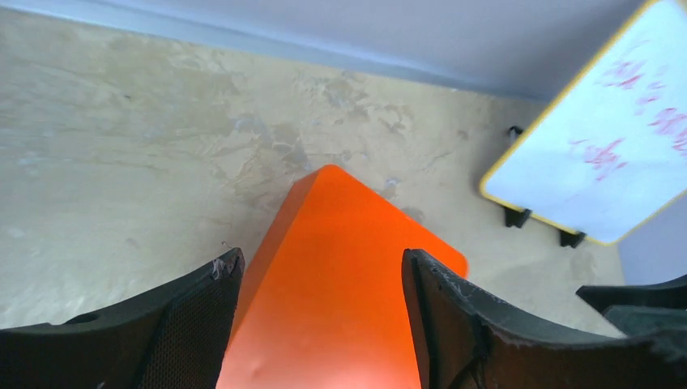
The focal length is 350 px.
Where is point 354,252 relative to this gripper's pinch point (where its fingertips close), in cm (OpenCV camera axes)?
(1.3, 2.3, 16.2)

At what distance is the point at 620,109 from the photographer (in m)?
0.42

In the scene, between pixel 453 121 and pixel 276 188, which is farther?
pixel 453 121

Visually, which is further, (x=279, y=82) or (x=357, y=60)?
(x=357, y=60)

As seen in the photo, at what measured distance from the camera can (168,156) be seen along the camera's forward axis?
0.31 m

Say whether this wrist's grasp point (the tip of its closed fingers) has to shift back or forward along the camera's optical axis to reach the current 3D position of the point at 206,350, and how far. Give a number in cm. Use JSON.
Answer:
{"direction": "back", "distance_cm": 4.1}

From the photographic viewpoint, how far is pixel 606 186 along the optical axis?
50.5 cm

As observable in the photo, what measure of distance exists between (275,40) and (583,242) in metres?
0.61

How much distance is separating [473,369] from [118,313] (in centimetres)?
8.3

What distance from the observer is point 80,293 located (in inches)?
10.31

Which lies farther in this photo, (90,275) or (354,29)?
(354,29)

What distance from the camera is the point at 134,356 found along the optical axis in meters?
0.07

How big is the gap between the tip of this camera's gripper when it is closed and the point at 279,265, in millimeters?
139

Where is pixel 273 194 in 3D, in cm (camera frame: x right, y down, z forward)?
(-7.6, -0.4, 35.2)

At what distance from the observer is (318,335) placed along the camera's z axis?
0.922 ft

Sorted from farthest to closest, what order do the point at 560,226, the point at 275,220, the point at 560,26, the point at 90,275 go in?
the point at 560,226 → the point at 560,26 → the point at 275,220 → the point at 90,275

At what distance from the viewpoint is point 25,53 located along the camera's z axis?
271mm

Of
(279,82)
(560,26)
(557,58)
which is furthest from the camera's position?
(557,58)

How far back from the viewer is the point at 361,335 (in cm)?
30.0

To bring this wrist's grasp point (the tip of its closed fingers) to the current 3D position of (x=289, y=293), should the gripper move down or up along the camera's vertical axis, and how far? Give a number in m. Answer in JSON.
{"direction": "down", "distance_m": 0.051}

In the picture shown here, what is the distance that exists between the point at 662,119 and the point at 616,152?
6.0 centimetres

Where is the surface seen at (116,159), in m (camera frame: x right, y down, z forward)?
(-0.195, -0.032, 0.289)

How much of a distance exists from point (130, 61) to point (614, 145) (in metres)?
0.57

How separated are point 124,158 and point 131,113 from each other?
0.136 ft

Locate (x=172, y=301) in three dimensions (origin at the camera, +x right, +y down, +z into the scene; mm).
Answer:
(-44, 26, 86)

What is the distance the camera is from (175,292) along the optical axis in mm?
93

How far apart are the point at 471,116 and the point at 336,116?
0.771 ft
